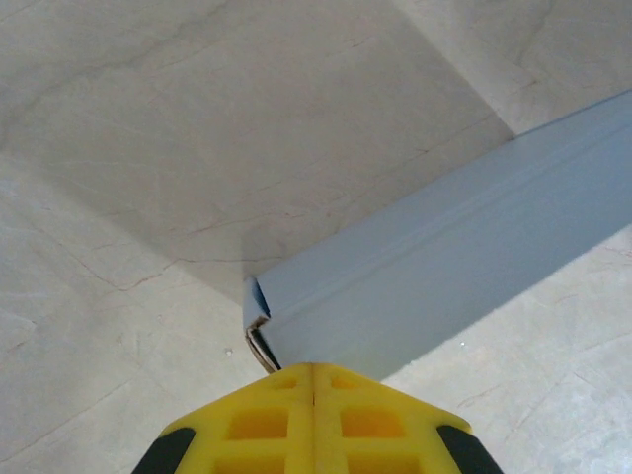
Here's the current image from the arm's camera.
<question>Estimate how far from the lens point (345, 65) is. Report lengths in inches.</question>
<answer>9.5 inches.</answer>
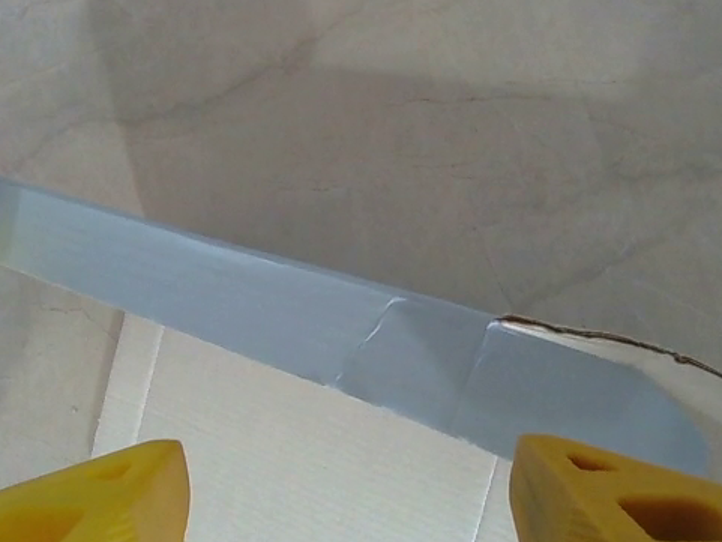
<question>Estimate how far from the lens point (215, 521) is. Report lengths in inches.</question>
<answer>12.2 inches.</answer>
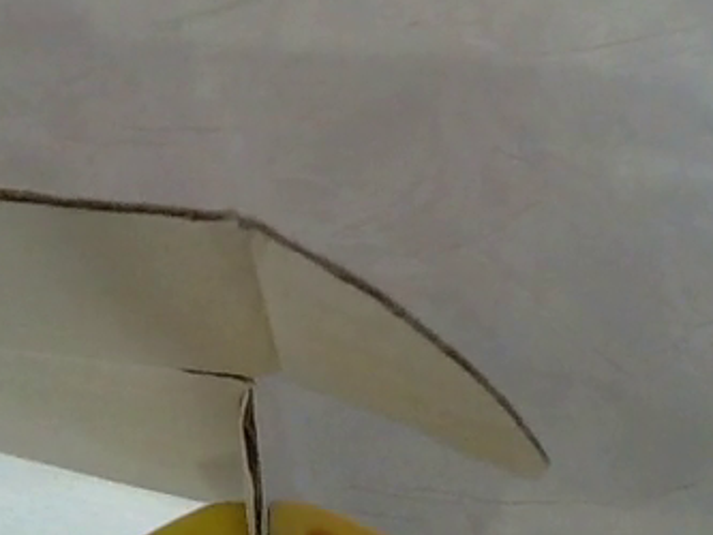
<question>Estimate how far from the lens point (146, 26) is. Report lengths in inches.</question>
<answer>12.4 inches.</answer>
